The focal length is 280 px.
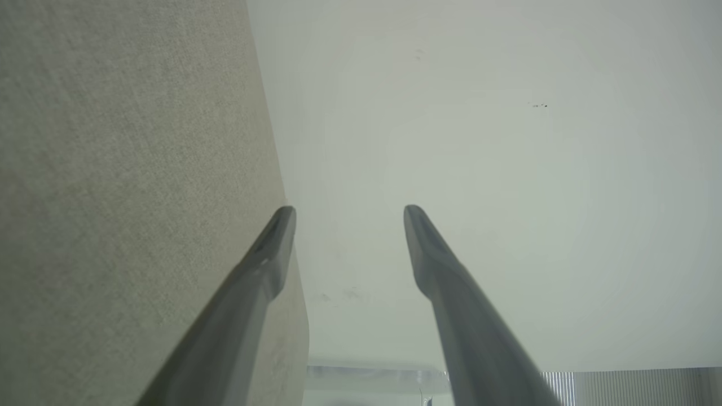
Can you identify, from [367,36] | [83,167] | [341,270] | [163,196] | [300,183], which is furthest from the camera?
[341,270]

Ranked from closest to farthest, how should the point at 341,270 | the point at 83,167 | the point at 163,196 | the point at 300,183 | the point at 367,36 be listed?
the point at 83,167 < the point at 163,196 < the point at 367,36 < the point at 300,183 < the point at 341,270

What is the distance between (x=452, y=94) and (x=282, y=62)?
0.342 metres

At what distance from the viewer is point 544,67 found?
529 mm

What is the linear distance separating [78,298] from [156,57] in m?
0.143

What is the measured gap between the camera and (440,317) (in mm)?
73

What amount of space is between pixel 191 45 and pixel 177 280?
0.172 m

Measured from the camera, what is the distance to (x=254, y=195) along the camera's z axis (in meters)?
0.315

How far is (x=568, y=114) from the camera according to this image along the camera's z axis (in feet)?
1.900

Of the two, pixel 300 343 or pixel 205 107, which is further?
pixel 300 343

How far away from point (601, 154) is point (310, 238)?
75.9 centimetres

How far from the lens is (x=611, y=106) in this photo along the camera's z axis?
0.564m

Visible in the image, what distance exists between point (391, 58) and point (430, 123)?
0.518ft

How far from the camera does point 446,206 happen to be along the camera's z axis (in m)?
0.718

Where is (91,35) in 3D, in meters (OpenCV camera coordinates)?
(-0.129, -0.078, 0.126)

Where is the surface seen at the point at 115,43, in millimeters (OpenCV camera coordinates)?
(-128, -80, 139)

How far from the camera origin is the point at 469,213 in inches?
28.77

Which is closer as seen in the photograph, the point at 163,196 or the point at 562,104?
the point at 163,196

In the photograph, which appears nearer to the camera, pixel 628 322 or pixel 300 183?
pixel 300 183

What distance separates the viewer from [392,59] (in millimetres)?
522

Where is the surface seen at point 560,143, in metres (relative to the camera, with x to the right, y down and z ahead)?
(0.464, -0.117, 0.617)

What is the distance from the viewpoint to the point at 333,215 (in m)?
0.735

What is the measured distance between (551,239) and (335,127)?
693mm
